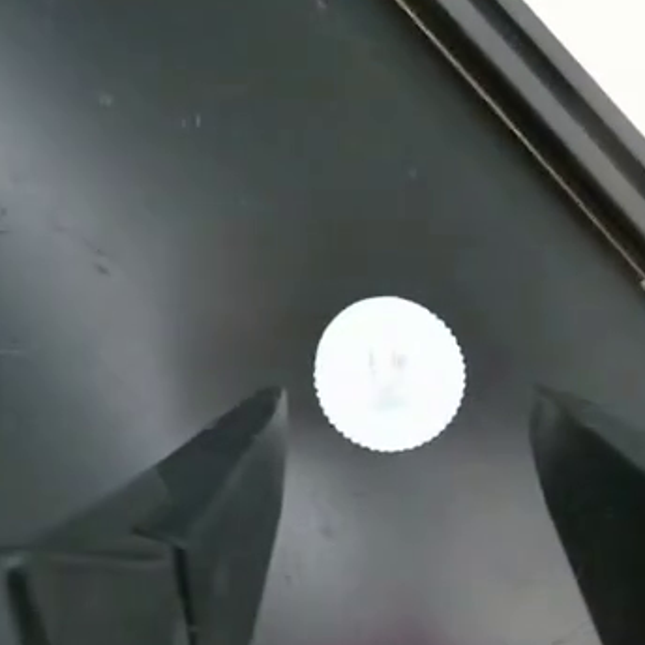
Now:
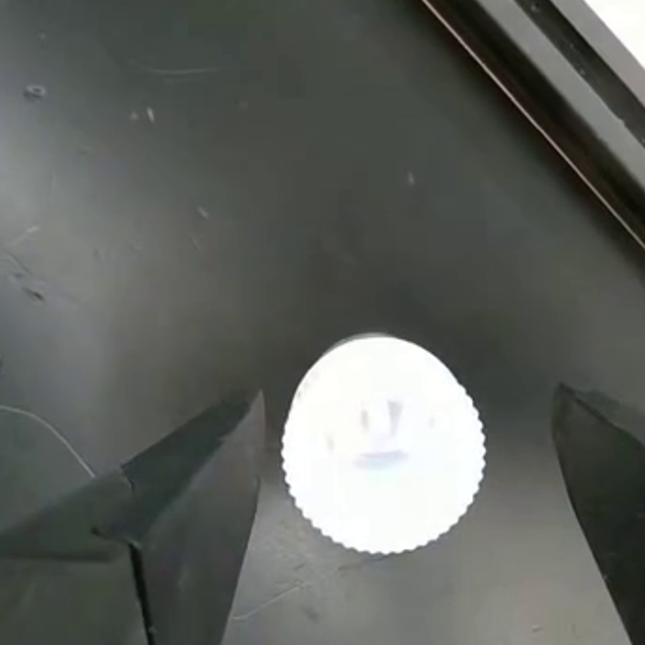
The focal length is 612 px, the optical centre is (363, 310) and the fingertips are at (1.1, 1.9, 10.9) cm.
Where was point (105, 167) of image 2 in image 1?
[160, 165]
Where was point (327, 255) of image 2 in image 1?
[344, 234]
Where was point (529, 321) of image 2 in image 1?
[510, 289]
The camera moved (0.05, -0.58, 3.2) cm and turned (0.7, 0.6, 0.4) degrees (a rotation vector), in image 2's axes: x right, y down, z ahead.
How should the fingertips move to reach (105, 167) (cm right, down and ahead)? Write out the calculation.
In image 1: (160, 165)
Lens distortion: small
Corrected for the turn = (160, 165) rotated by (-0.7, -0.6, -0.4) degrees = (152, 174)
Disparity in x = 152 - 105 = 47 px
Pixels from centre = 152 - 363 = -211 px
Depth = (focal length * move right - pixels from centre * move ahead) / disparity = (612 * 0.05 - (-211) * 3.2) / 47 = (30.6 - (-675.2)) / 47 = 705.8 / 47 = 15.0 cm
Right of the camera = (x - centre x) * depth / focal length = (105 - 363) * 15.0 / 612 = -6.3 cm
Down from the camera = (y - centre y) * depth / focal length = (167 - 310) * 15.0 / 612 = -3.5 cm
Offset = (right, down, depth) - fingertips = (-6.3, -3.5, 15.0) - (1.1, 1.9, 10.9) = (-7.4, -5.4, 4.1) cm
Between the fingers? no
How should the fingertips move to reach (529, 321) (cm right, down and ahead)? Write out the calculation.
In image 1: (510, 289)
Lens distortion: small
Corrected for the turn = (510, 289) rotated by (-0.7, -0.6, -0.4) degrees = (503, 296)
Disparity in x = 503 - 529 = -26 px
Pixels from centre = 503 - 363 = 140 px
Depth = (focal length * move right - pixels from centre * move ahead) / disparity = (612 * 0.05 - 140 * 3.2) / (-26) = (30.6 - 448) / (-26) = -417.4 / (-26) = 16.1 cm
Right of the camera = (x - centre x) * depth / focal length = (529 - 363) * 16.1 / 612 = 4.4 cm
Down from the camera = (y - centre y) * depth / focal length = (321 - 310) * 16.1 / 612 = 0.3 cm
Offset = (right, down, depth) - fingertips = (4.4, 0.3, 16.1) - (1.1, 1.9, 10.9) = (3.3, -1.6, 5.2) cm
Between the fingers? no
